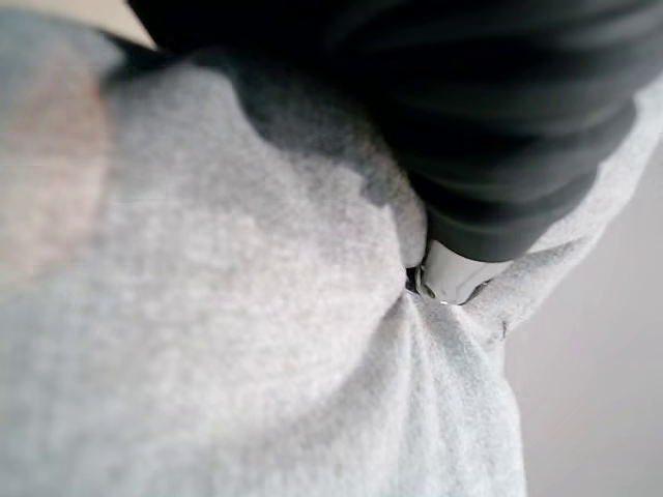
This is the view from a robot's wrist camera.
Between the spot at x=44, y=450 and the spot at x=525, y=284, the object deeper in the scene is the spot at x=525, y=284.
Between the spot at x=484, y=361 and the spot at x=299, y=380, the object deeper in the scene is the spot at x=484, y=361.
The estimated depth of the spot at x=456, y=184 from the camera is 0.062 meters.
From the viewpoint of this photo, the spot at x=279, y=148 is 0.061 meters away.
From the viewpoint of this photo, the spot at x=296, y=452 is 0.058 meters away.
